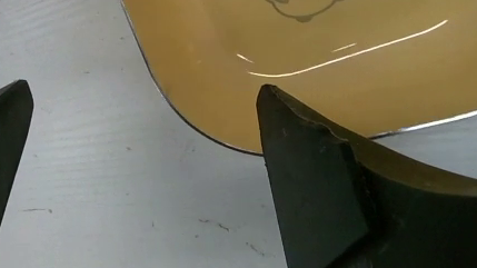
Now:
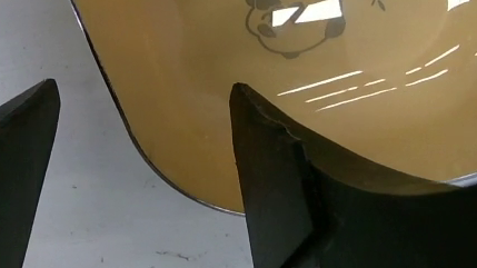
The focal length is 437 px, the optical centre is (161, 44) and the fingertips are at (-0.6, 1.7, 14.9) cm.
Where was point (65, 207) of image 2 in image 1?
[121, 168]
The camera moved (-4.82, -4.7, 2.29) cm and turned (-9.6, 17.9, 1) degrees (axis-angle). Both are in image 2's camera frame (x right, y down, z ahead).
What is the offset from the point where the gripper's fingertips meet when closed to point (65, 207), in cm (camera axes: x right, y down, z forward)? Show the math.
Match in image 1: (121, 168)
Lens distortion: small
Corrected for the turn = (121, 168) rotated by (9.6, -17.9, -1) degrees = (-20, 100)
Parallax in y = 100 - 207 = -107 px
Pixels from centre = 100 - 44 = 56 px
Depth = (focal length × move down - pixels from centre × move ahead) / parallax = (437 × (-4.7) - 56 × 2.29) / (-107) = (-2053.9 - 128.24) / (-107) = -2182.14 / (-107) = 20.4 cm
Right of the camera = (x - centre x) × depth / focal length = (65 - 161) × 20.4 / 437 = -4.5 cm
Down from the camera = (y - centre y) × depth / focal length = (207 - 44) × 20.4 / 437 = 7.6 cm
Offset = (right, down, depth) - fingertips = (-4.5, 7.6, 20.4) - (-0.6, 1.7, 14.9) = (-3.9, 5.9, 5.5) cm
If I closed now, would that point be between the fingertips? no
